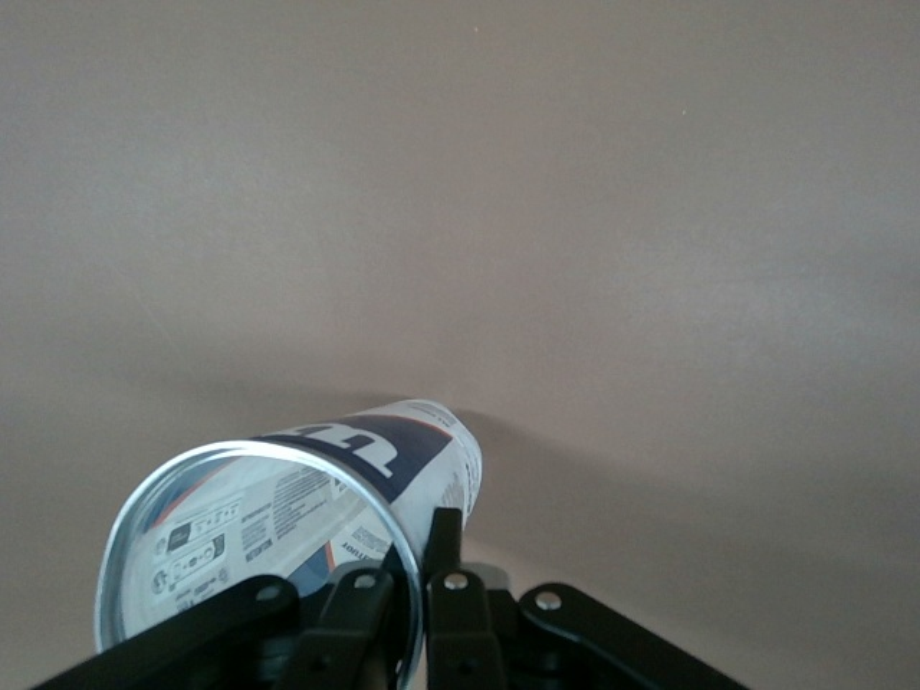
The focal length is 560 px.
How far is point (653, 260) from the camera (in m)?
0.328
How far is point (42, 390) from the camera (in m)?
0.370
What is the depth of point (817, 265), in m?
0.319
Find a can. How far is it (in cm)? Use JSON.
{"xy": [298, 502], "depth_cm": 21.9}
